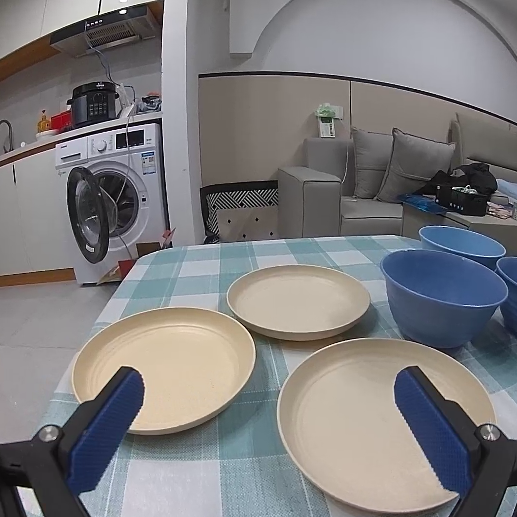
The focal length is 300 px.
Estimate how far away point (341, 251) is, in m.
0.638
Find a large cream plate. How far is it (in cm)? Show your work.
Pixel: (278, 301)
Edges: (227, 302), (369, 302)
Size in the image = 369 − 227 = 142 px
Physical size ≈ 19.5 cm
Distance from the camera = focal length × physical size / size in the image = 300 × 19.5 / 142 = 41.2 cm
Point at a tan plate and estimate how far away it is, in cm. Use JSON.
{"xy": [341, 425], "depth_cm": 23.1}
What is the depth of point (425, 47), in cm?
161.1
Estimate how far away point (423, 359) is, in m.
0.278
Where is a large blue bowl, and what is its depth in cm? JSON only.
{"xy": [441, 286], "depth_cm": 37.8}
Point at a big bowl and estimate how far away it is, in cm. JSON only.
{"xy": [468, 244], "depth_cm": 48.9}
